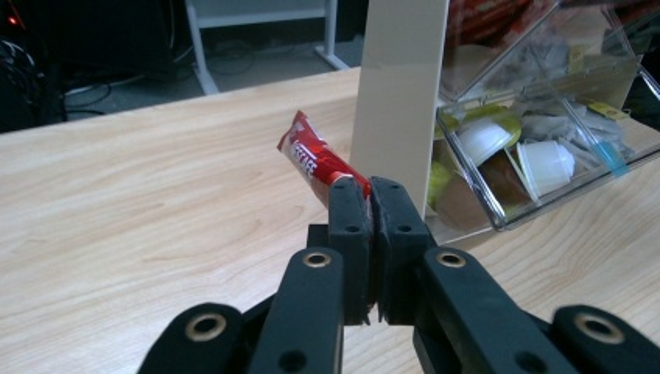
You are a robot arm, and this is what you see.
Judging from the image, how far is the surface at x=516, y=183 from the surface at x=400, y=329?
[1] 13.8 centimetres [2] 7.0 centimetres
1

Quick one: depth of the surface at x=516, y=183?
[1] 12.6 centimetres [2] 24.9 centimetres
2

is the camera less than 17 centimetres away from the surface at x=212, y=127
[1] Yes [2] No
2

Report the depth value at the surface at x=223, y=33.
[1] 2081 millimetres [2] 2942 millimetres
1

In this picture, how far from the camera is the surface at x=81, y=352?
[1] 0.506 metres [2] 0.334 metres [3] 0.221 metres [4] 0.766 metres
3

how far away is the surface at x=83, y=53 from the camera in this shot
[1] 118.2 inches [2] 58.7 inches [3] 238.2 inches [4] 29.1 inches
2

